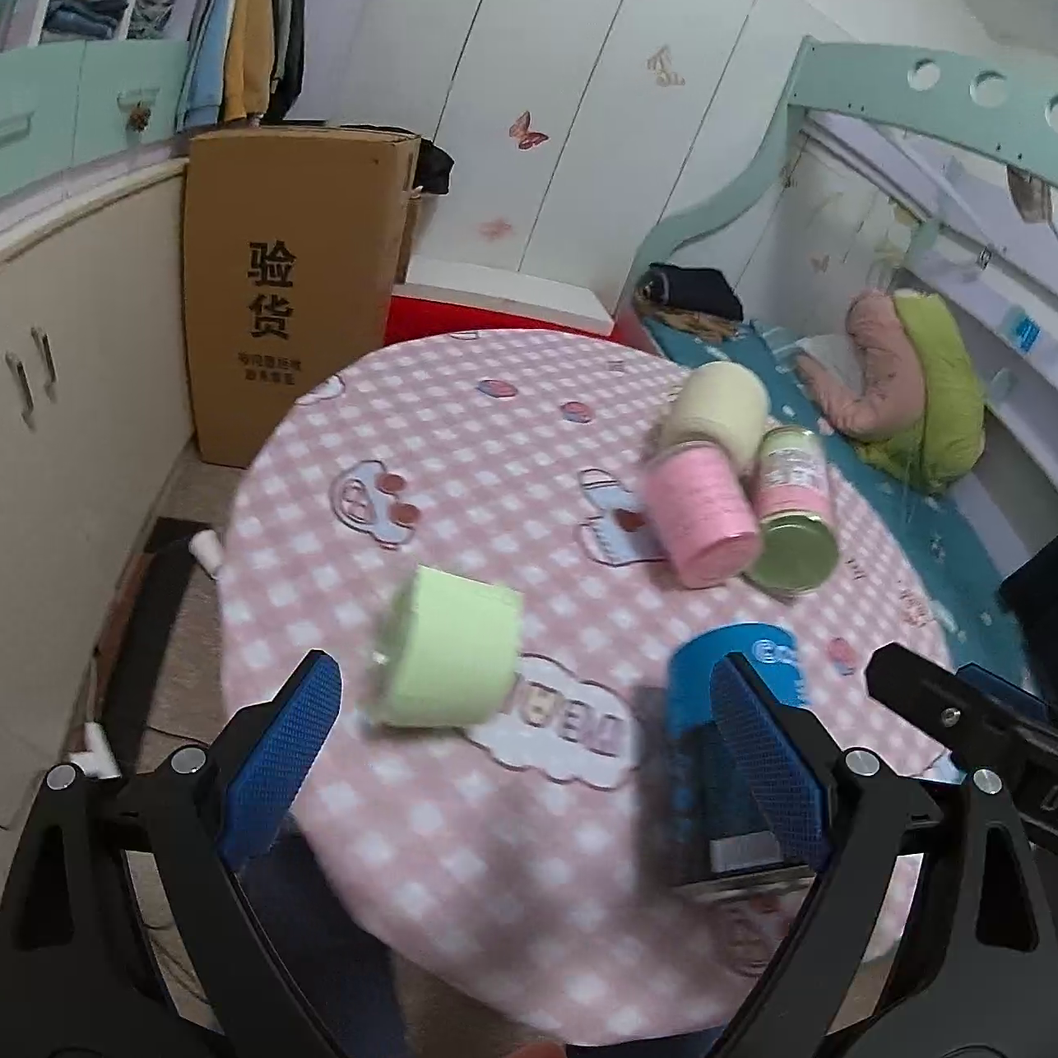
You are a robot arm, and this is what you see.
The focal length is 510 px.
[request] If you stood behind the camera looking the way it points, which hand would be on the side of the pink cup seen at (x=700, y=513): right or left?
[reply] right
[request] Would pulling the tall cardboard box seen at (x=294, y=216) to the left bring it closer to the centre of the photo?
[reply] no
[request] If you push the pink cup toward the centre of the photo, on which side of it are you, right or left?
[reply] right
